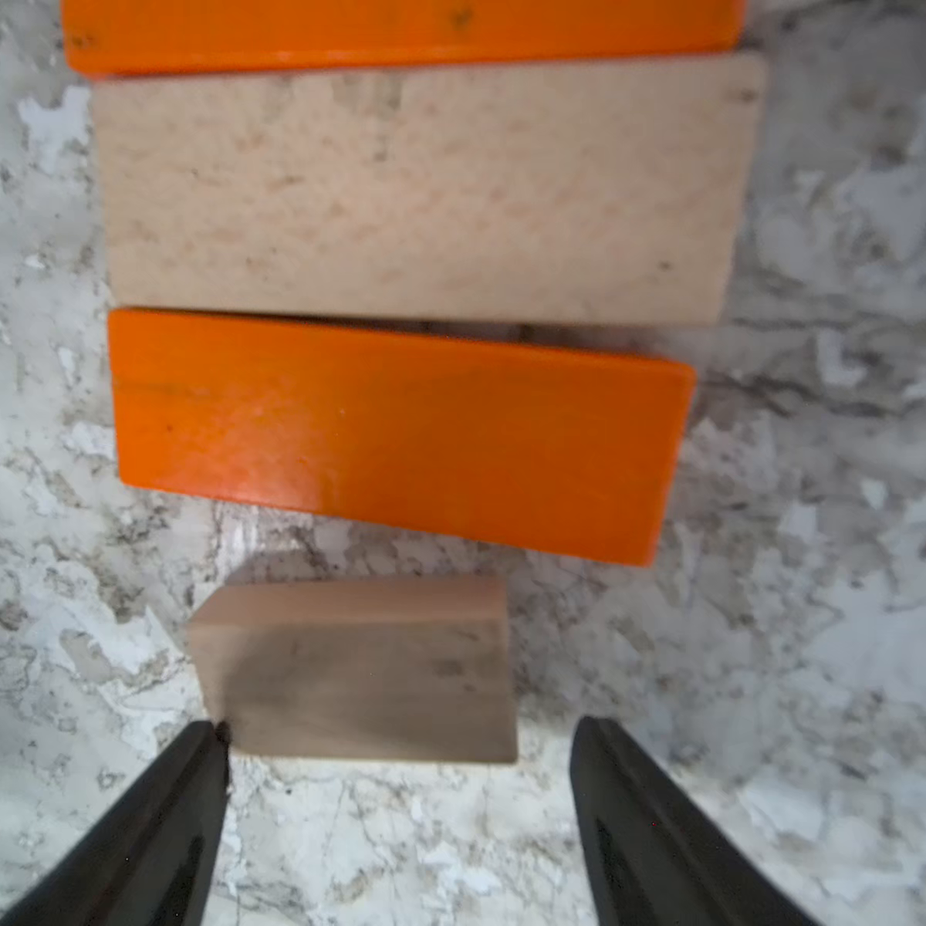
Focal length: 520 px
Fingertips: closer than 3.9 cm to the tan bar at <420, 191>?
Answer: nope
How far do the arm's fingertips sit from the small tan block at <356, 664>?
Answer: I'd put it at 1.9 cm.
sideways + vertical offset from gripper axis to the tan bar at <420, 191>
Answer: Shift 0.4 cm to the right and 8.7 cm up.
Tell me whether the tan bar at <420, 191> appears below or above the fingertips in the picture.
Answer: In the picture, the tan bar at <420, 191> is above the fingertips.
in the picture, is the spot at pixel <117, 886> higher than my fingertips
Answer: Nope.
